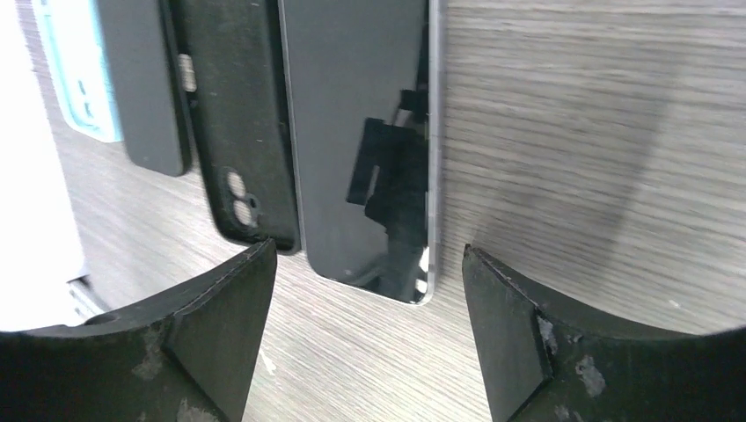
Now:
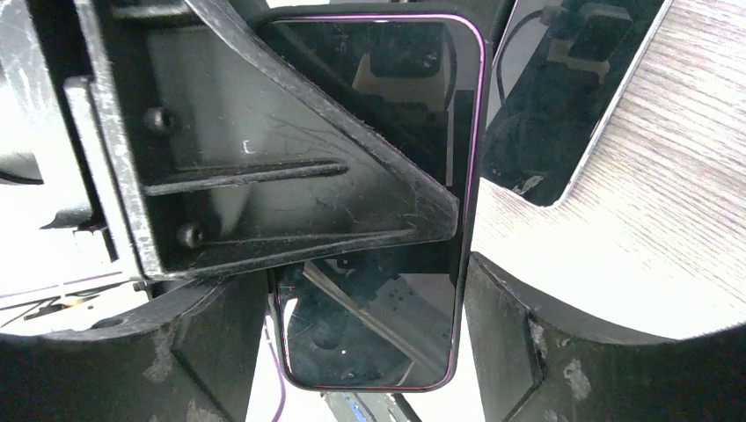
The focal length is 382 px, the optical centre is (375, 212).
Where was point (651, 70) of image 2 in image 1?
[464, 106]
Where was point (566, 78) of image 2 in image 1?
[378, 142]
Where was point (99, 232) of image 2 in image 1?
moved
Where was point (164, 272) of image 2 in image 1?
moved
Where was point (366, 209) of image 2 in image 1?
moved
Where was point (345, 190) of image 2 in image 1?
moved
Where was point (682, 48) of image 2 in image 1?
[484, 72]
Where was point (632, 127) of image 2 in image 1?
[475, 177]
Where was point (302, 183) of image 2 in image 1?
moved
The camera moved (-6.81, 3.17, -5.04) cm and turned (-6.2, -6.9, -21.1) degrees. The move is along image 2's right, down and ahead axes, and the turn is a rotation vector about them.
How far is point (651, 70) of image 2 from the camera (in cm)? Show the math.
In image 1: (464, 106)
Lens distortion: small
Corrected for the turn = (464, 106) rotated by (6.2, 6.9, 21.1) degrees = (560, 107)
Shift in x = 560 - 651 = -91 px
Pixels from centre = 560 - 375 = 185 px
Depth = (focal length * move right - pixels from centre * move ahead) / shift = (382 * (-6.81) - 185 * (-5.04)) / (-91) = (-2601.42 - (-932.4)) / (-91) = -1669.02 / (-91) = 18.3 cm
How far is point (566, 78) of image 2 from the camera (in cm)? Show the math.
In image 1: (378, 142)
Lens distortion: small
Corrected for the turn = (378, 142) rotated by (6.2, 6.9, 21.1) degrees = (458, 113)
Shift in x = 458 - 566 = -108 px
Pixels from centre = 458 - 375 = 83 px
Depth = (focal length * move right - pixels from centre * move ahead) / shift = (382 * (-6.81) - 83 * (-5.04)) / (-108) = (-2601.42 - (-418.32)) / (-108) = -2183.1 / (-108) = 20.2 cm
